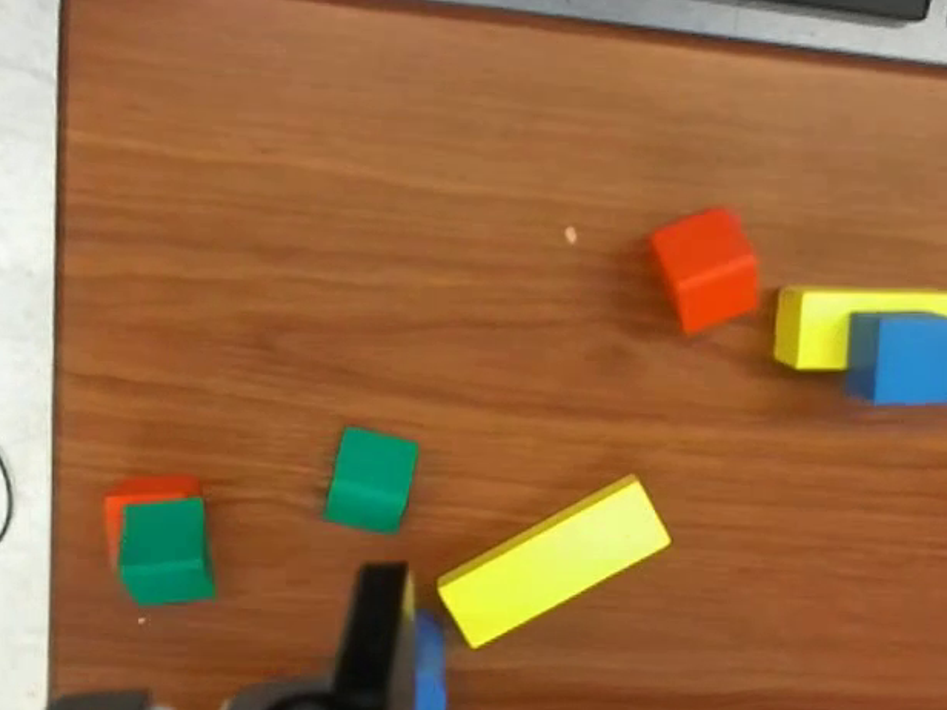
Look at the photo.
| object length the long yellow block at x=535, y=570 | 0.091 m |
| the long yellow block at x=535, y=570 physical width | 0.033 m |
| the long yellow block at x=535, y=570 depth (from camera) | 0.450 m |
